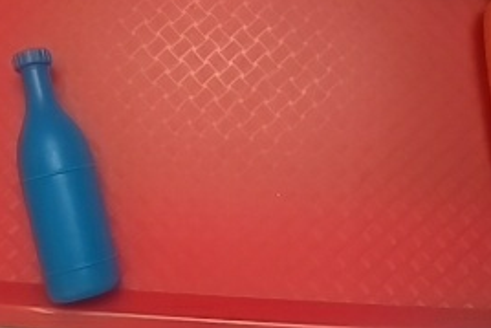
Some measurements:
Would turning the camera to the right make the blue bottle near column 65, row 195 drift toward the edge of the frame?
yes
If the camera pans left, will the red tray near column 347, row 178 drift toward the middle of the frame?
no
